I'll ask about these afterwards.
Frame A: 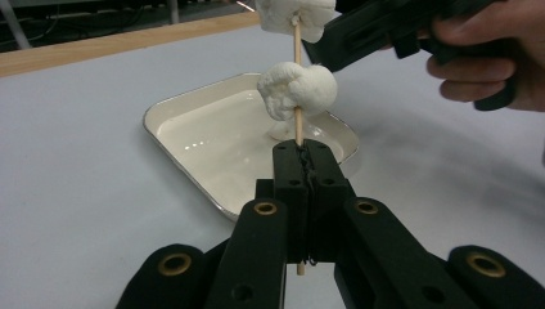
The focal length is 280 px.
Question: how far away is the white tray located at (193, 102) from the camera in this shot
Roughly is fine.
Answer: About 274 millimetres

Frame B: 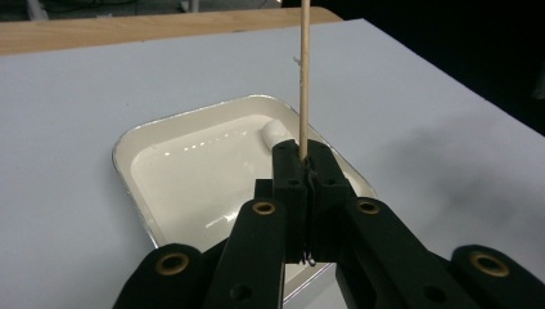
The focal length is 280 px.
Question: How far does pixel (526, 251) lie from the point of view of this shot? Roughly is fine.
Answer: About 233 millimetres

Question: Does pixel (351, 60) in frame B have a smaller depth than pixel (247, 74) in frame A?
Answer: No

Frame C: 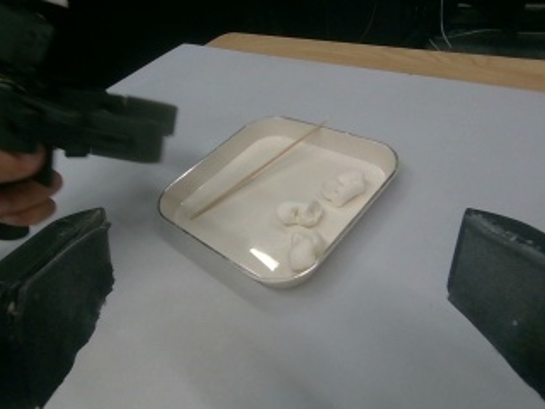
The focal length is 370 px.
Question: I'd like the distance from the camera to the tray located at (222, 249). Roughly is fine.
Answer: About 268 millimetres

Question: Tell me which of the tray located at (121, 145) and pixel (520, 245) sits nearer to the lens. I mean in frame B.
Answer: The tray located at (121, 145)

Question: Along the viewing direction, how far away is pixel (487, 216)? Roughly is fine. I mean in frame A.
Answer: About 235 millimetres

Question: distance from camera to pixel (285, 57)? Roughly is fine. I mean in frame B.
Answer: About 351 millimetres

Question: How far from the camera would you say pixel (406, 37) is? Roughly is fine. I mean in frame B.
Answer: About 719 millimetres

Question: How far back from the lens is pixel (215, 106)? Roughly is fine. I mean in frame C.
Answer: About 434 millimetres

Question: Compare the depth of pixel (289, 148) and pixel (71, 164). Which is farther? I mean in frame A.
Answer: Pixel (71, 164)

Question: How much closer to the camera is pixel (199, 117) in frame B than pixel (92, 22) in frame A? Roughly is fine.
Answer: 1423 millimetres

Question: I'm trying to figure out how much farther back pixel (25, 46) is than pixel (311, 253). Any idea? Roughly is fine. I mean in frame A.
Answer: About 1214 millimetres

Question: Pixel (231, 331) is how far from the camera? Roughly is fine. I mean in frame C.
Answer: About 222 millimetres

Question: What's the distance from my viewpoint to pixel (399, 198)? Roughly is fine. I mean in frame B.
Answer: About 238 millimetres

